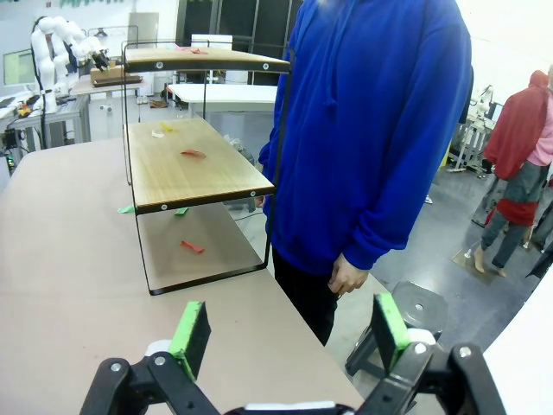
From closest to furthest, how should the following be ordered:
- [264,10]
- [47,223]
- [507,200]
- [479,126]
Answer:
[47,223], [507,200], [479,126], [264,10]

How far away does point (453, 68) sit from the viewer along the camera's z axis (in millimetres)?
373

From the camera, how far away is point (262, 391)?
34.5 cm

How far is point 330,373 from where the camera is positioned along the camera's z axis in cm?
37.8

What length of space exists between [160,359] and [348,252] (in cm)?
49.2

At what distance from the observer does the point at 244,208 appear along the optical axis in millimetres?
2438

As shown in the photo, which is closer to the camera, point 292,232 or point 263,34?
point 292,232

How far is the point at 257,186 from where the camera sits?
45.4cm

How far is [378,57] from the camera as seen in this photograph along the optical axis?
0.421m

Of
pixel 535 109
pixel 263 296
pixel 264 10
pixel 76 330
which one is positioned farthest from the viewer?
pixel 264 10

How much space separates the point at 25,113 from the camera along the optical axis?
1.655 m

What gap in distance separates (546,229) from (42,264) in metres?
3.362

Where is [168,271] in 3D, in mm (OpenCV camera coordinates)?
(-185, 96, 504)

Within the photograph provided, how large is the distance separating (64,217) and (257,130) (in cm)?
353.3

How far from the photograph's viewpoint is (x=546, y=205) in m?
2.136

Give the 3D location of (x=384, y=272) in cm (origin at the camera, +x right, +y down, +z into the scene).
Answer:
(67.1, 35.4, 183.6)

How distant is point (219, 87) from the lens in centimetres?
212.7

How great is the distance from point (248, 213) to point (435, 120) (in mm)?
2044

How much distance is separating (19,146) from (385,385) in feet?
8.555

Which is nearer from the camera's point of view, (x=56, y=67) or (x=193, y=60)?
(x=193, y=60)

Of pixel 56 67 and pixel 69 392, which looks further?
pixel 56 67

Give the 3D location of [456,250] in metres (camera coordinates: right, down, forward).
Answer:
(1.385, 0.266, 2.116)

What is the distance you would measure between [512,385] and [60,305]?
0.735 metres
